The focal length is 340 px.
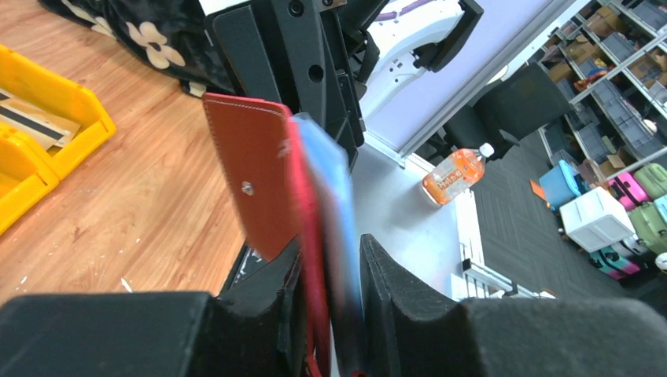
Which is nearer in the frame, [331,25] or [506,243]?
[331,25]

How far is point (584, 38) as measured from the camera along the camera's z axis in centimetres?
521.9

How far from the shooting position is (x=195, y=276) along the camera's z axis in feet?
1.629

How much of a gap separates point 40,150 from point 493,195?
3.231 meters

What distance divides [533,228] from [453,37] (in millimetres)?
3215

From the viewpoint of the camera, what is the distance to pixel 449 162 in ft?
2.877

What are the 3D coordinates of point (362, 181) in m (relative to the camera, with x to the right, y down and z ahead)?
(0.057, -0.027, 0.833)

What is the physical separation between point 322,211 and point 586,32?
6.877 meters

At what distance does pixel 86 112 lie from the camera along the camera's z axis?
49.9 cm

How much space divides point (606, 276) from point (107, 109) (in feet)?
14.342

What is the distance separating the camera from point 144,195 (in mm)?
522

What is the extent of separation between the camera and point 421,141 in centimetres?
93.0

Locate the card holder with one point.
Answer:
(256, 188)

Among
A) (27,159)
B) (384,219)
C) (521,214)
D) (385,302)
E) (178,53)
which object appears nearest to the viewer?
(385,302)

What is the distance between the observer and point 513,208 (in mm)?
3168

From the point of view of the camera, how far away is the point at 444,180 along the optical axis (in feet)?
2.922

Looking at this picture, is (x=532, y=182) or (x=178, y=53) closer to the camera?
(x=178, y=53)

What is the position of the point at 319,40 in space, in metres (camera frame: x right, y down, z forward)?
(-0.010, -0.076, 0.170)
